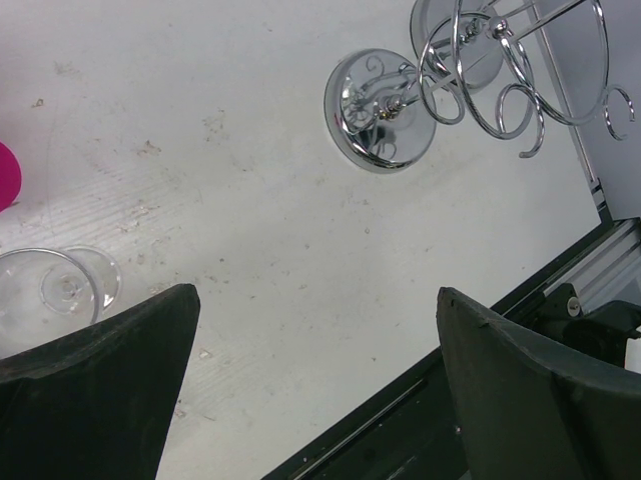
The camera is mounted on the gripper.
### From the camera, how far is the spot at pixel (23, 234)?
375 mm

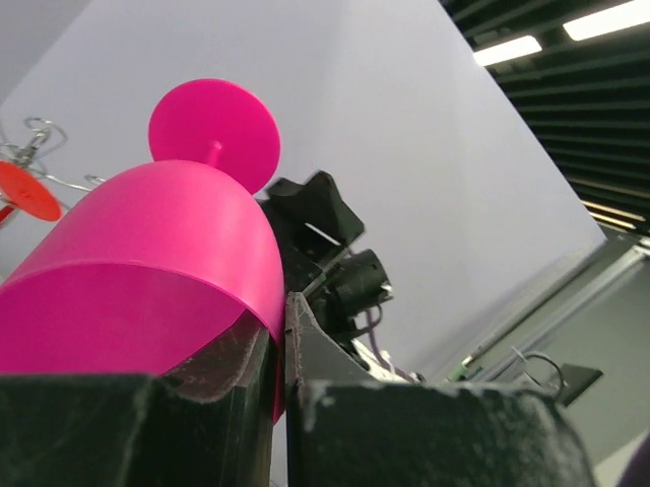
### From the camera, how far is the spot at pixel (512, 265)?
979 mm

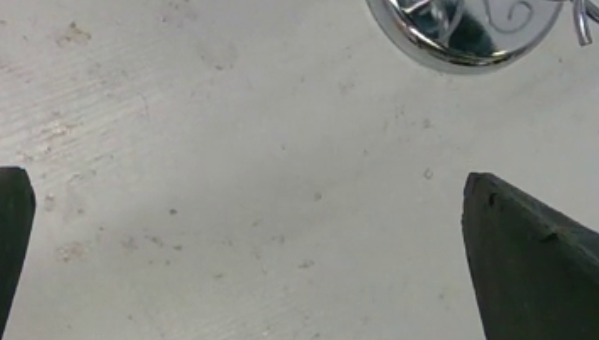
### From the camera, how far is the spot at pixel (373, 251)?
493 mm

